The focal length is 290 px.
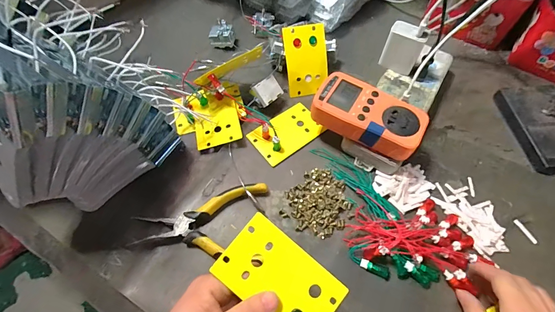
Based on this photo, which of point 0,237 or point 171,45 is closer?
point 171,45

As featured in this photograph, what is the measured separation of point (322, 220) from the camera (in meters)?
0.334

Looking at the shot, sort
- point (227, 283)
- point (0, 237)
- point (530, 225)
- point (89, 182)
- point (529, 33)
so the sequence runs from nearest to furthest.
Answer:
point (227, 283) < point (89, 182) < point (530, 225) < point (529, 33) < point (0, 237)

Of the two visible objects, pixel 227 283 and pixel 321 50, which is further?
pixel 321 50

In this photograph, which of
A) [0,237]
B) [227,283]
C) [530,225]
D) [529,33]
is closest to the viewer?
[227,283]

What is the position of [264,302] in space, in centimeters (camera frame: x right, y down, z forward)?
(-0.9, 10.9, 21.8)

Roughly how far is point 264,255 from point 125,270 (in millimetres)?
165

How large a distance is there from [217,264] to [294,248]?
62mm

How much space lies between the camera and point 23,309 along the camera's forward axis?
942 millimetres

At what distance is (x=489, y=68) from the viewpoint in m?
0.465

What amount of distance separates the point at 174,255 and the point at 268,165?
149 mm

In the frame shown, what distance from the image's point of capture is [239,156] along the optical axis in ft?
1.232

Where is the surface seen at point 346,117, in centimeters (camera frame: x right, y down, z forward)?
(7.8, -4.3, 33.4)

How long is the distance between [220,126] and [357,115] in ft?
0.578

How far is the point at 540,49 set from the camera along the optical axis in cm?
43.7

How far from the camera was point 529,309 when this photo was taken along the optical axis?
9.23 inches

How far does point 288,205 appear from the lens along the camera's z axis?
34.6 centimetres

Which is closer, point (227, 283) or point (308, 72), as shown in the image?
point (227, 283)

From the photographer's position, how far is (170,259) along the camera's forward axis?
0.314m

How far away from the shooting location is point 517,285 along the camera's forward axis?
10.08 inches

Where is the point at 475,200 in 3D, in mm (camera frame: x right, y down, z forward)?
(241, 55, 356)

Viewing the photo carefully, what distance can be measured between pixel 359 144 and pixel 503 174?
0.199 m

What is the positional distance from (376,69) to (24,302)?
1257mm
